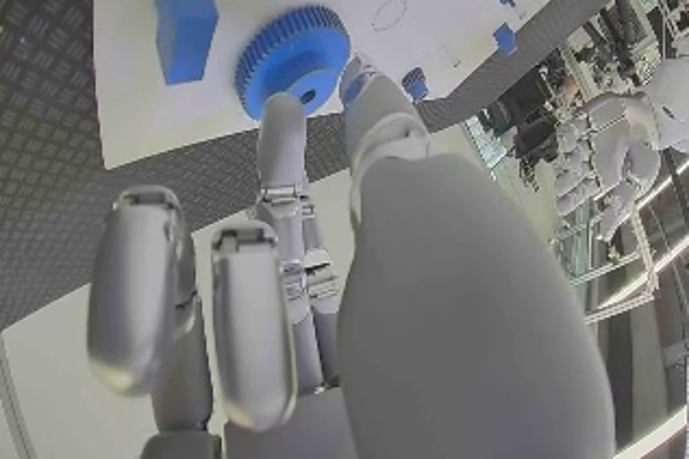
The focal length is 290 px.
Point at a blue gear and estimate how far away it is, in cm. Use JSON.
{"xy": [303, 53], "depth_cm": 12.4}
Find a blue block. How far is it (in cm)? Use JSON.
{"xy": [188, 14], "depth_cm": 5.9}
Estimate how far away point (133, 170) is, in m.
0.134
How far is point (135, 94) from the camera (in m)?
0.094
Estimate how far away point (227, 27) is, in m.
0.099
